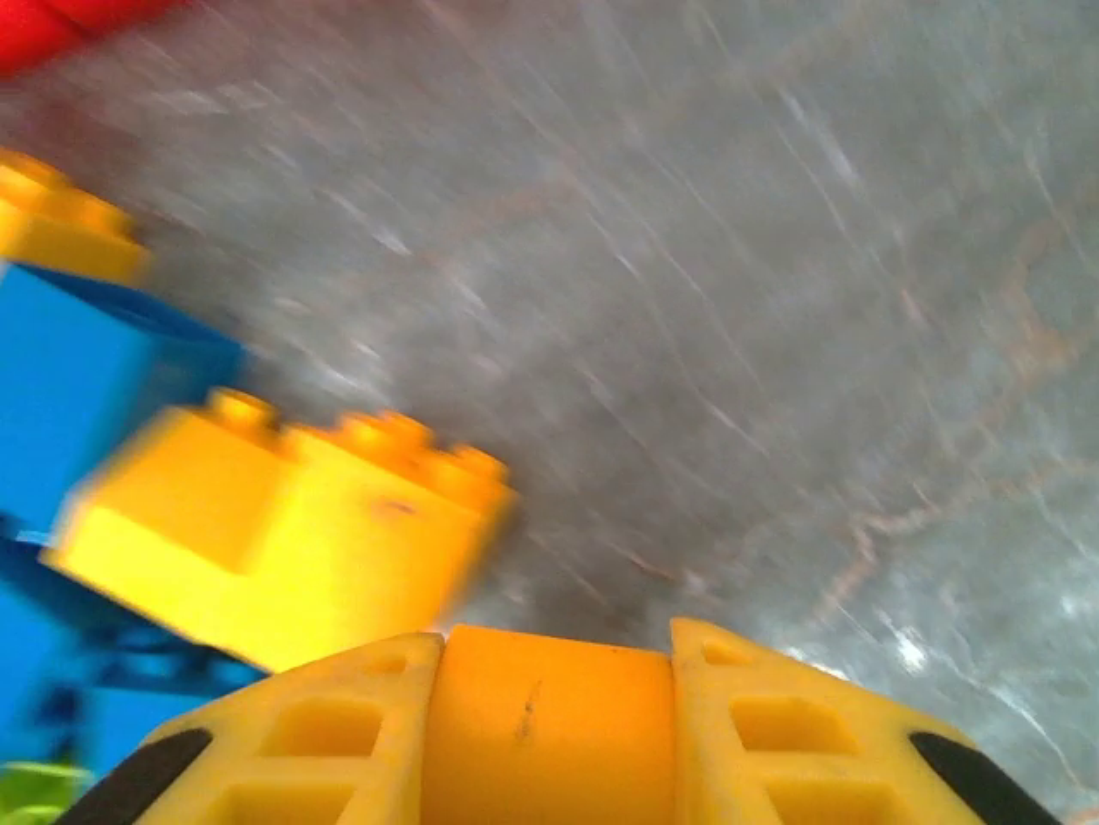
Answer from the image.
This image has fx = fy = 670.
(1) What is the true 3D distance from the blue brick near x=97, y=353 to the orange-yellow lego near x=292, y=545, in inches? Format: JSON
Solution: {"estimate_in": 1.8}
